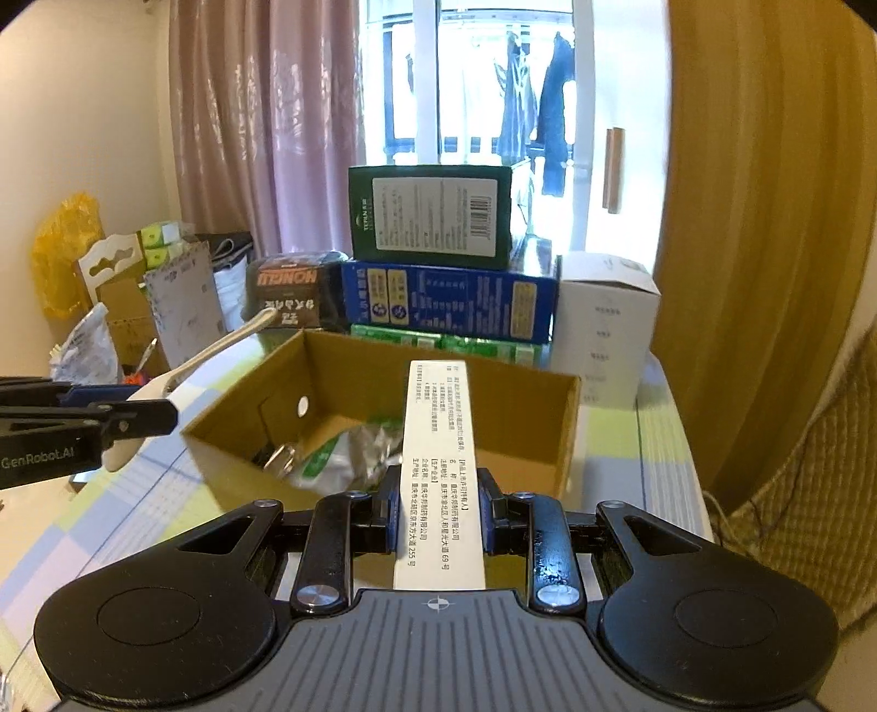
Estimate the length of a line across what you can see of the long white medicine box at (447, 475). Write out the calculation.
True size ~ 2.3 cm
Opposite edges: (401, 475), (477, 475)
Apparent size = 477 - 401 = 76 px
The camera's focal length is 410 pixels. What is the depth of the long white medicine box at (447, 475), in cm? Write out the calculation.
Depth = focal length * true size / apparent size = 410 * 2.3 / 76 = 12.4 cm
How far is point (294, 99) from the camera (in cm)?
127.3
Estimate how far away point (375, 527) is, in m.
0.093
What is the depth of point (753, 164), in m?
0.452
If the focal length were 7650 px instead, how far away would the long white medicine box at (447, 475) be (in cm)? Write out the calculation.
Depth = focal length * true size / apparent size = 7650 * 2.3 / 76 = 231.5 cm
